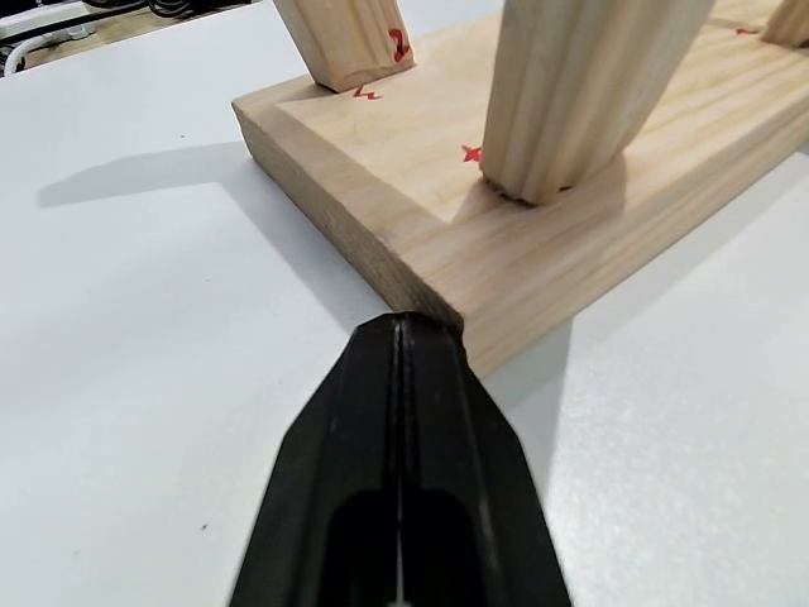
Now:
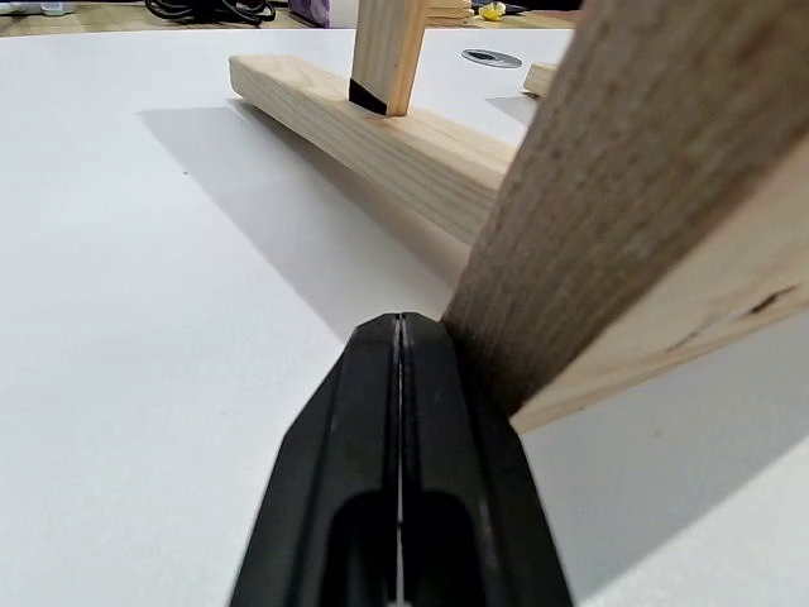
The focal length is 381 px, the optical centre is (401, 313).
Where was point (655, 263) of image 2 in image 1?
moved
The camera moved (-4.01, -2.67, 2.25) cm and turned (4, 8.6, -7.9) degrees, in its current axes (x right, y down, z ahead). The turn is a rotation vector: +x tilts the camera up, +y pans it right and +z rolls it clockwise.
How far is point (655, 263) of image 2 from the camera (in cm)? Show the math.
Same point in image 1: it moved, so can't triangulate
Depth by eye ≈ 5.4 cm
